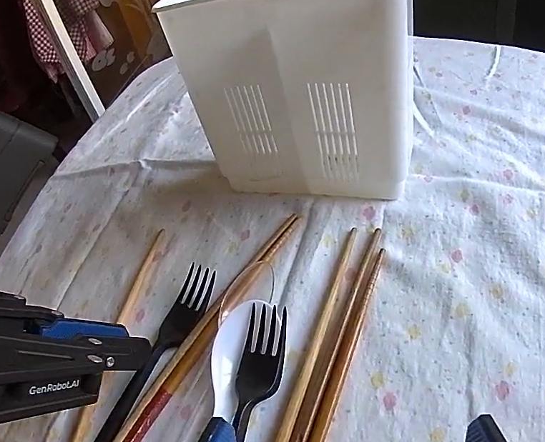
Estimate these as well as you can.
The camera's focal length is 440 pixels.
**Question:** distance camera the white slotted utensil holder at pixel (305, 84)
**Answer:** It's 0.246 m away.

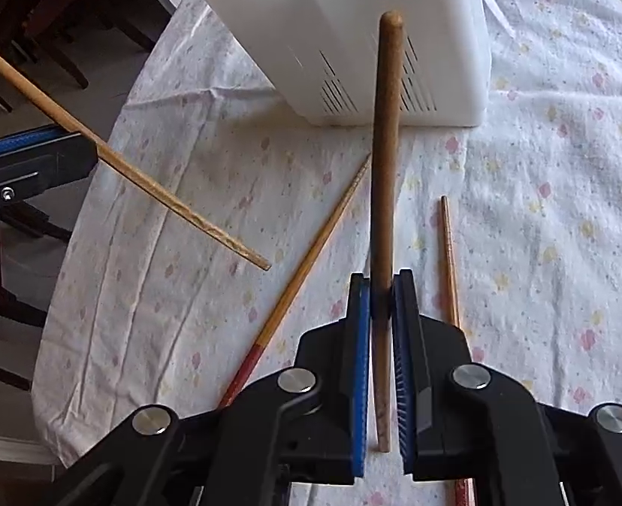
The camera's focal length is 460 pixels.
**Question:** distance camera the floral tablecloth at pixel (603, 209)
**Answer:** It's 0.225 m away.

